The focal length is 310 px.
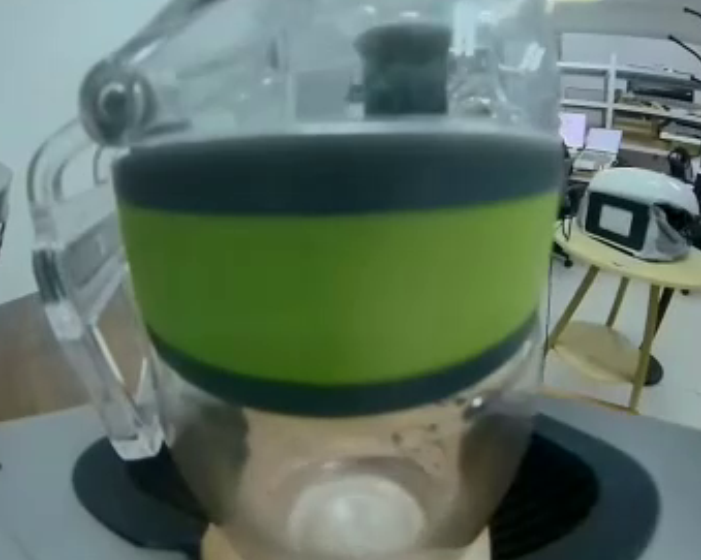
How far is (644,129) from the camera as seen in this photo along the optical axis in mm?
2272

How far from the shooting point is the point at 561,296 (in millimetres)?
1904

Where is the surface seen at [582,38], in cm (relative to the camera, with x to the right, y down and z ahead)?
(305.6, -307.7, 273.8)

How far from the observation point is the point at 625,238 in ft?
2.47

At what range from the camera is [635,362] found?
95.6 cm

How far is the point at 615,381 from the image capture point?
35.99 inches

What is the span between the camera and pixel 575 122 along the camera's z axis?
2.41m

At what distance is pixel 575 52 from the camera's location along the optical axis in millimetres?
2860

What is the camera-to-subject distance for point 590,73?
2.55m

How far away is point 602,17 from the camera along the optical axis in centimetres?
225.8
